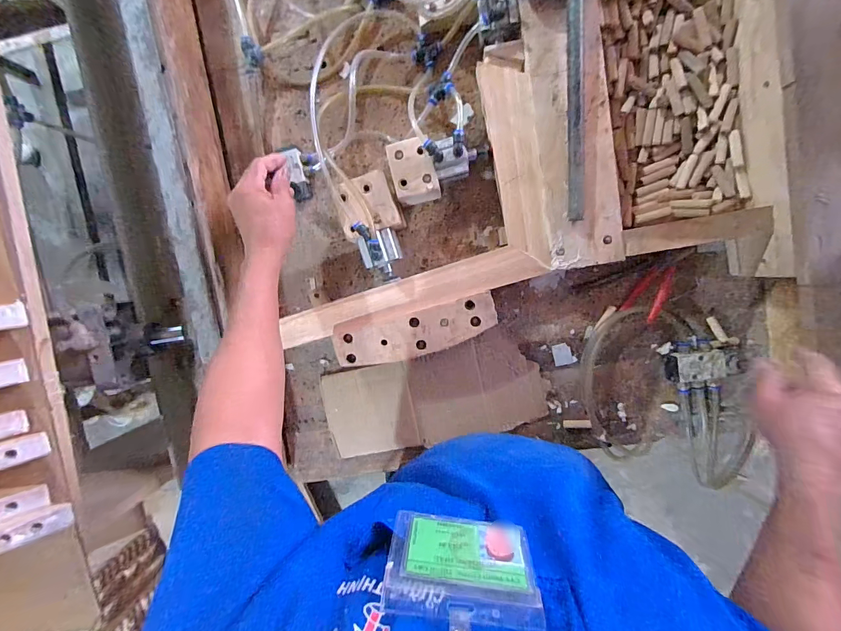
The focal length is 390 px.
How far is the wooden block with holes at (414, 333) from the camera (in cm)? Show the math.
Edge pixels: (334, 349), (497, 315)
Physical size ≈ 25.3 cm
Apparent size = √((497 − 334)² + (349 − 315)²) = 167 px
Depth = focal length × physical size ÷ apparent size = 390 × 25.3 ÷ 167 = 59.1 cm
